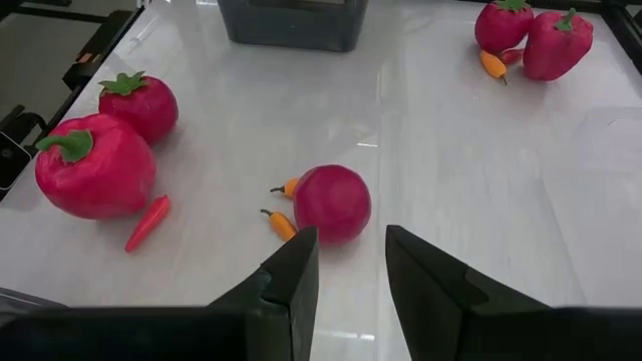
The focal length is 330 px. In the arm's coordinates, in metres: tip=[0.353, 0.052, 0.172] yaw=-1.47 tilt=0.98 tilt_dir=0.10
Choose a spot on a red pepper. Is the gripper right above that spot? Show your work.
Red pepper: pixel (560, 35)
Going straight down, the gripper lands at: (335, 337)
Gap right in the image ≈ 0.267 m
Gap up in the image ≈ 0.317 m
Image right, in the arm's axes = (cos(yaw), sin(yaw)) = (cos(-1.47), sin(-1.47)) = (0.101, -0.995)
Image up, in the arm's axes = (-sin(yaw), cos(yaw)) = (0.995, 0.101)
Move = gap right * image right + gap up * image up = 0.267 * (0.101, -0.995) + 0.317 * (0.995, 0.101) = (0.342, -0.234) m
Target = tip + move = (0.353, 0.052) + (0.342, -0.234) = (0.695, -0.182) m
Distance to move = sqrt(0.342^2 + (-0.234)^2) = 0.414 m
Lined up (within 0.02 m)? 0.414 >= 0.02, so no
